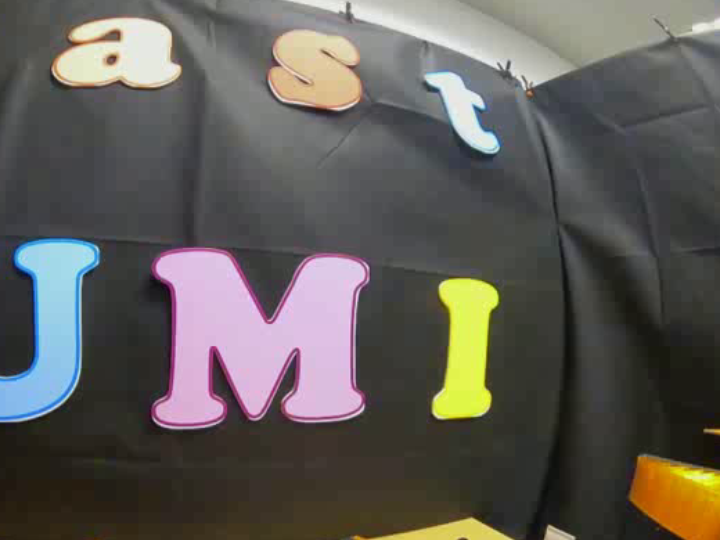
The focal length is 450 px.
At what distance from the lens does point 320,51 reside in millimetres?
896

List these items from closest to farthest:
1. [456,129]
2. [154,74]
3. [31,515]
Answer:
[31,515] < [154,74] < [456,129]

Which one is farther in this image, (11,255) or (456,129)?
(456,129)

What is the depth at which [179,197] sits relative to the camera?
661 mm

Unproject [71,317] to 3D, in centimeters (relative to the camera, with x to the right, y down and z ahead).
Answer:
(-41.3, 6.7, 55.0)

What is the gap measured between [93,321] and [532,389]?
892 millimetres

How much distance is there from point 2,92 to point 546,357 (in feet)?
4.168

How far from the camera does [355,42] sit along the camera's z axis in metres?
0.956

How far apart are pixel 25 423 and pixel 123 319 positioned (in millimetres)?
250

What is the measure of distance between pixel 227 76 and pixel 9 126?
0.411 m

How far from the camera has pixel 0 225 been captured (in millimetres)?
527

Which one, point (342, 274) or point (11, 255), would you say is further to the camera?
point (342, 274)

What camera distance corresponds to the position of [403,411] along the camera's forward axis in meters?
0.777

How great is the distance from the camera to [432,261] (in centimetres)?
87.1

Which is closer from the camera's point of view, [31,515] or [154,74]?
[31,515]

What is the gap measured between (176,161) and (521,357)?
0.809 metres

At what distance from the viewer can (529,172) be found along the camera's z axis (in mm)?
1101

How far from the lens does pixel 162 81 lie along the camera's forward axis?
2.262 feet

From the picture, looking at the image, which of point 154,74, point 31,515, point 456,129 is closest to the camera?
point 31,515

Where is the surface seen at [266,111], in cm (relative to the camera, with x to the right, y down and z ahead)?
(-15.3, -34.1, 78.4)

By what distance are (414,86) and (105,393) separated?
3.212 feet

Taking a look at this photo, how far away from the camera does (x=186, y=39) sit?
2.403 ft

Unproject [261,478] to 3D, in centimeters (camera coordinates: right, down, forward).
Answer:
(-15.0, 38.8, 65.3)
